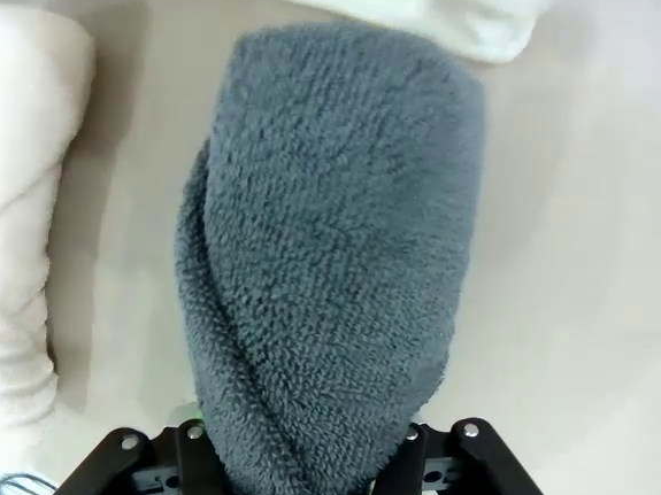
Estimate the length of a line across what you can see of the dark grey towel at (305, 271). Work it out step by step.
Real size ≈ 7.3 cm
Edge pixels: (174, 251), (458, 296)
Size in pixels = √((458 − 174)² + (296 − 251)²) = 288 px
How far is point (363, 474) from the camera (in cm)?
9.5
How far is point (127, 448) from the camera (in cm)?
9.9
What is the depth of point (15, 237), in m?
0.138
